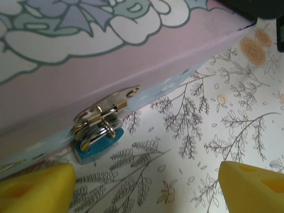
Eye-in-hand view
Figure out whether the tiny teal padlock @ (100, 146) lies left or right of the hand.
left

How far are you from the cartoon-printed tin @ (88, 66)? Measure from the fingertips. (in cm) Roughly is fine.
roughly 7 centimeters

